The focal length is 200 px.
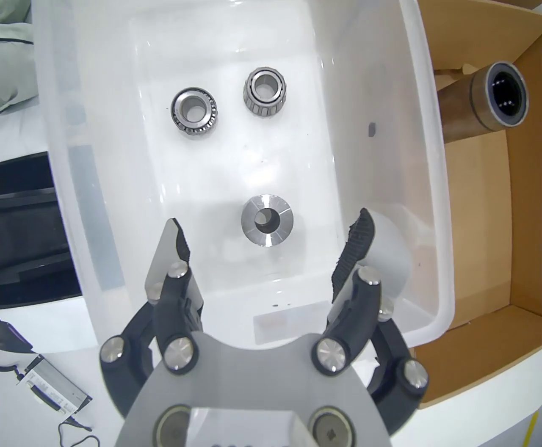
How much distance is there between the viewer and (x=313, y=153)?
0.19 m

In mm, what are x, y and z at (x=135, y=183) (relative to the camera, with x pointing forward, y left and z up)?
(182, 118, 29)

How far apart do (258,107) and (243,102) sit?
19 millimetres

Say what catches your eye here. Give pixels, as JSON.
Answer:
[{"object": "conical collar", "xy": [266, 219]}]

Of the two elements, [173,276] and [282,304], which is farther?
[282,304]

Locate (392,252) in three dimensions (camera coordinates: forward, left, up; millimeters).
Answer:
(84, -54, -15)

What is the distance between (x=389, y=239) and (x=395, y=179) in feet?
0.21

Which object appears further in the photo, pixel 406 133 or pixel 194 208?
pixel 194 208

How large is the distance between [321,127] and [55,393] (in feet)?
4.03

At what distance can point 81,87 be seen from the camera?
16.7 centimetres

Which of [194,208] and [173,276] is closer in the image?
[173,276]

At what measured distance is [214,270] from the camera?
0.20m

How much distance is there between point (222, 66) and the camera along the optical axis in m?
0.18

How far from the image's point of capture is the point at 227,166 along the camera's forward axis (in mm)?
187

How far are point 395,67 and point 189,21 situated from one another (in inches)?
7.08

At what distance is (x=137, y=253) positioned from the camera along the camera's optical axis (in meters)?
0.19

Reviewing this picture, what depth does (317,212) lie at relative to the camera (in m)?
0.20

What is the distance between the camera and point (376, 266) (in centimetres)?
8.4
